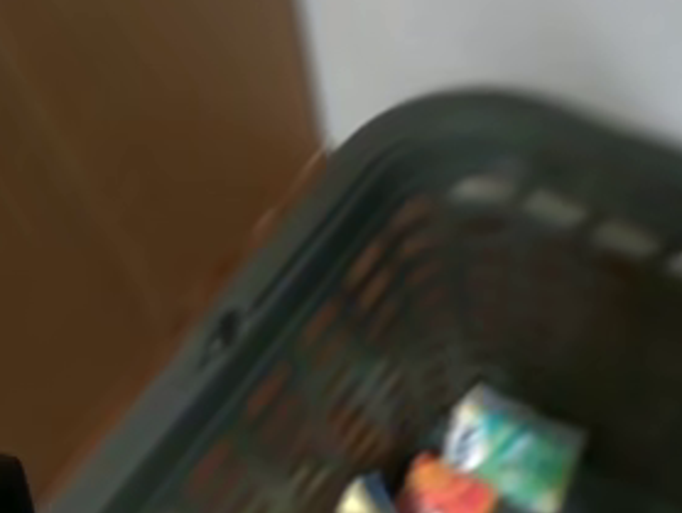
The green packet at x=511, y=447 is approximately 52 millimetres in width.
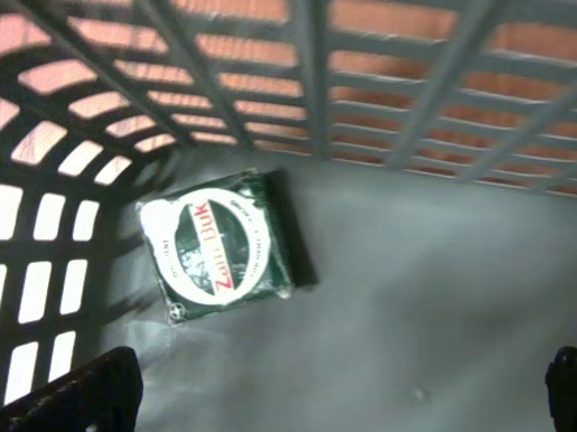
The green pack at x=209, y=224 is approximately 62 millimetres in width.
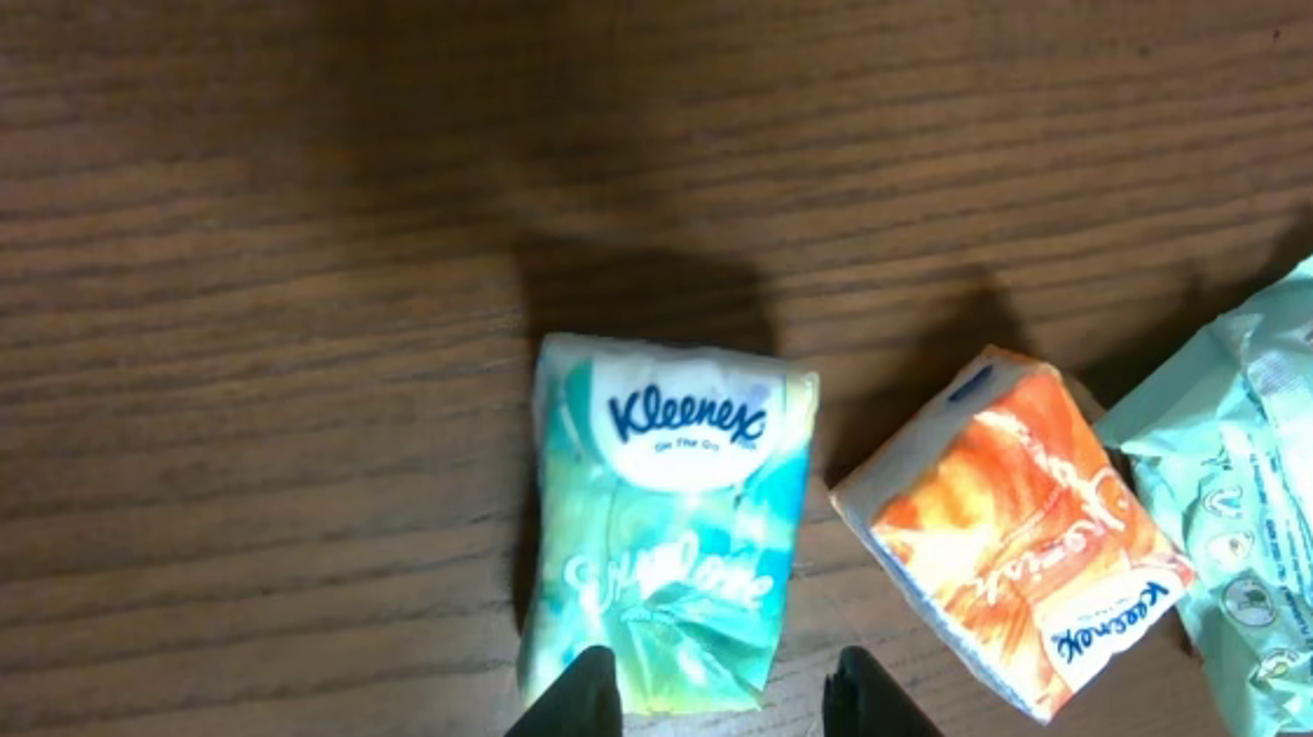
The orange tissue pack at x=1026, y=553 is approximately 52 millimetres in width.
